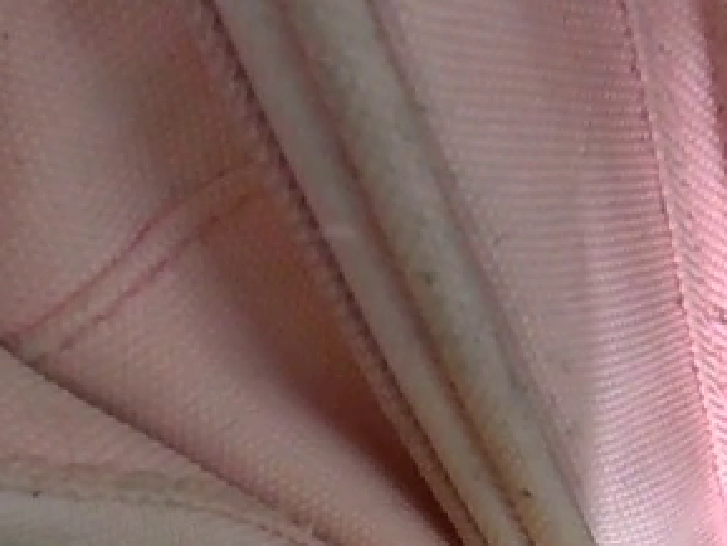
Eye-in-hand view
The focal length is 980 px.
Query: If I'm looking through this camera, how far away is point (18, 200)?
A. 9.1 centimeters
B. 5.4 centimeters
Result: A
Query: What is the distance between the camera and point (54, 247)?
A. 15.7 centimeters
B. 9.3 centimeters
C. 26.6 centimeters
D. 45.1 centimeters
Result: B
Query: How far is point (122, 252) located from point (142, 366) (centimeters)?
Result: 1.1 centimeters
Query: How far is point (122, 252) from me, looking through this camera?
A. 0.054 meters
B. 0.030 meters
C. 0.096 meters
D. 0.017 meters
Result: C
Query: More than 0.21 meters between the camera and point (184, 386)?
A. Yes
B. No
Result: B
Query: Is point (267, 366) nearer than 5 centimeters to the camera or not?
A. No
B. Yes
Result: A
